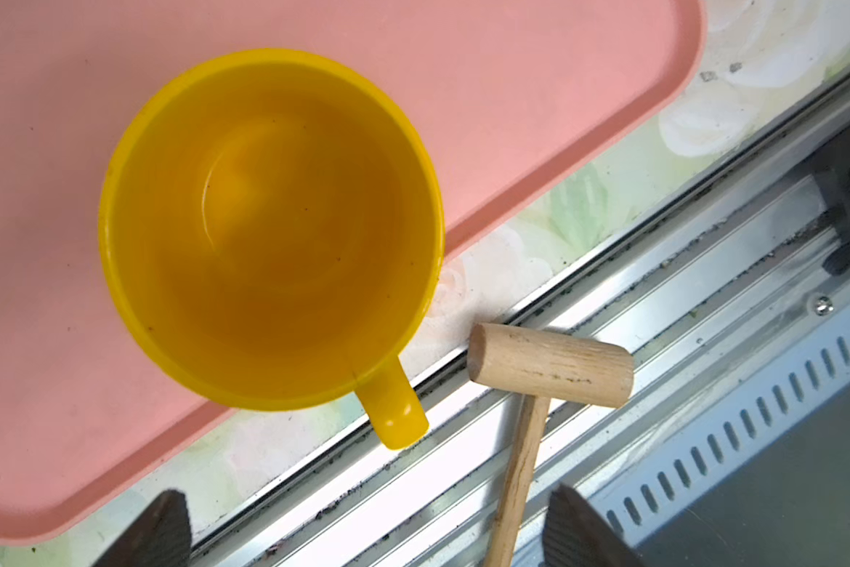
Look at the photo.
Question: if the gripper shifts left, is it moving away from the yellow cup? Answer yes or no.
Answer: No

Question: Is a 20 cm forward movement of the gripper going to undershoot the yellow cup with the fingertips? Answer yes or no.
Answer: No

